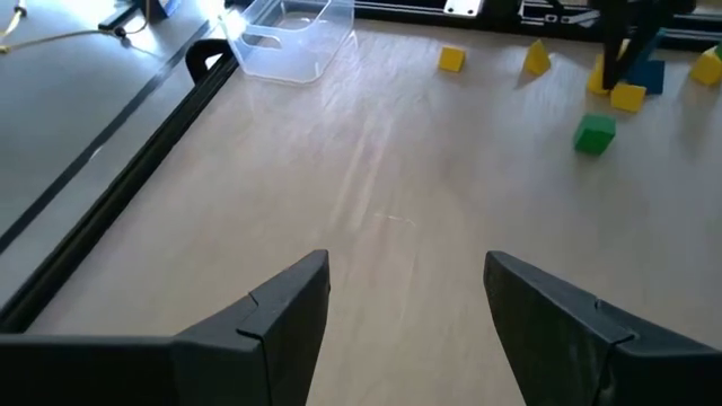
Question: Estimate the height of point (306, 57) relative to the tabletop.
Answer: Relative to the tabletop, the height of point (306, 57) is 3.6 cm.

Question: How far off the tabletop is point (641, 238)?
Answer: Measured up from the tabletop, point (641, 238) is at 0.0 cm.

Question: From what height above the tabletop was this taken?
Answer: The camera is 30.9 cm above the tabletop.

